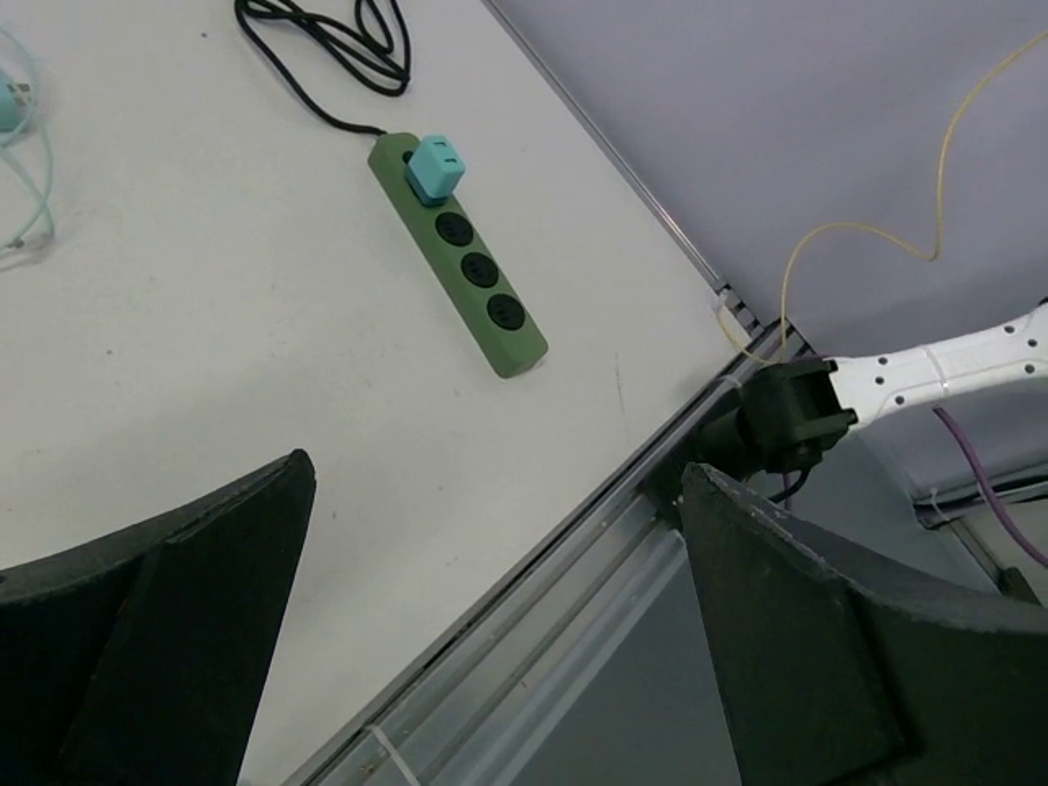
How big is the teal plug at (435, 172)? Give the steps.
Physical size ≈ 4.9 cm
Opposite edges: (417, 145), (451, 196)
Size in the image = √((451 − 417)² + (196 − 145)²) = 61 px
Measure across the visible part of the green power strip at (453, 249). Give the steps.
Physical size ≈ 25.1 cm
Opposite edges: (382, 135), (527, 367)
Size in the image = √((527 − 382)² + (367 − 135)²) = 274 px
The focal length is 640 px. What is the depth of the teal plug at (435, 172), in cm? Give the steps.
Depth = focal length × physical size / size in the image = 640 × 4.9 / 61 = 51.4 cm
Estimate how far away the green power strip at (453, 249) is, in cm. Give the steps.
Depth = focal length × physical size / size in the image = 640 × 25.1 / 274 = 58.6 cm
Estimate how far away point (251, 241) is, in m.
0.501
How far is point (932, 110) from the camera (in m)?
0.634
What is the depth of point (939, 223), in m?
0.674
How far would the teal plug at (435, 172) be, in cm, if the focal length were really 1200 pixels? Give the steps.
Depth = focal length × physical size / size in the image = 1200 × 4.9 / 61 = 96.4 cm
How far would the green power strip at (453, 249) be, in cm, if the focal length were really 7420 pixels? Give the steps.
Depth = focal length × physical size / size in the image = 7420 × 25.1 / 274 = 679.7 cm
